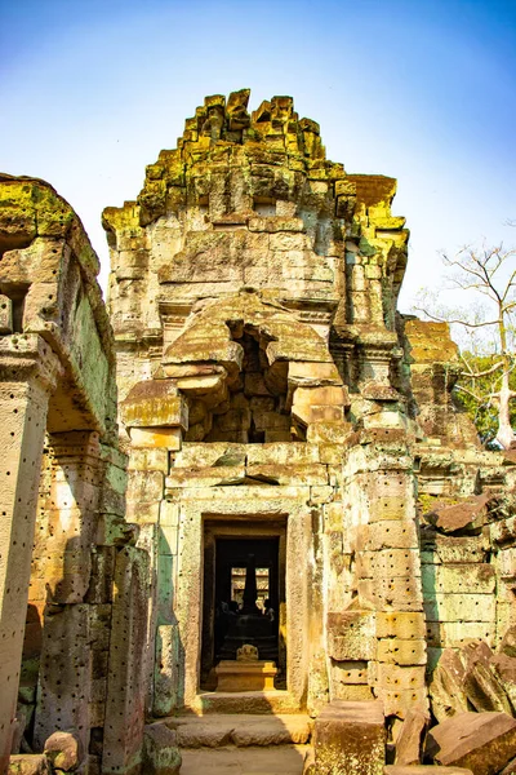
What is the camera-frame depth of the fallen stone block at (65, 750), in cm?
465.6
